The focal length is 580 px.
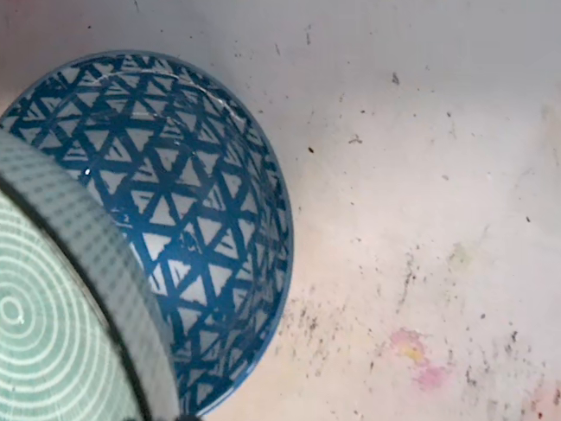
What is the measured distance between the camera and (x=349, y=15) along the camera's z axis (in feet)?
0.910

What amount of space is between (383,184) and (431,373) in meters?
0.077

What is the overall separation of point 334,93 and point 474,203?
0.245 ft

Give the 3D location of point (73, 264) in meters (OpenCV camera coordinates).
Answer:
(-0.030, 0.007, 0.082)

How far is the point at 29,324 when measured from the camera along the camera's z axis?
13.6cm

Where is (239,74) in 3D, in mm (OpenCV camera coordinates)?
(-20, -59, 269)

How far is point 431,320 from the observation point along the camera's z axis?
0.284m

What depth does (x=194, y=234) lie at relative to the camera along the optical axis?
164 mm

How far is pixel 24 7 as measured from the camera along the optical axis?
0.828 feet

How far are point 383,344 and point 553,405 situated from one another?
0.239 ft

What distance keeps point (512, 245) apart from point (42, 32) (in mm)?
229

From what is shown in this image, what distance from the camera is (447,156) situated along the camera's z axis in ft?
0.933

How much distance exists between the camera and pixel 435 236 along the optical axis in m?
0.284

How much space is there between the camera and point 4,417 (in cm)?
13.8

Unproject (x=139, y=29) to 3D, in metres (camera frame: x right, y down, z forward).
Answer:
(-0.066, -0.079, 0.262)

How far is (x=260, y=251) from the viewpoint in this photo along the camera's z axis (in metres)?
0.177
